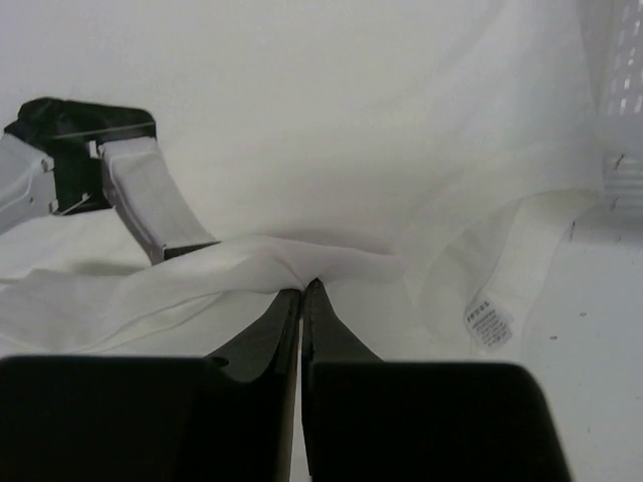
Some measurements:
the spot at (610, 213) camera range - 22.1 cm.
the spot at (459, 289) distance from viewpoint - 23.1 cm.
camera depth of the spot at (359, 219) - 22.1 cm.
distance camera to the spot at (429, 109) - 20.7 cm.
the spot at (130, 251) z distance from camera - 22.5 cm.
lens-to-spot at (164, 259) distance - 22.6 cm.
the spot at (83, 18) depth value - 19.6 cm.
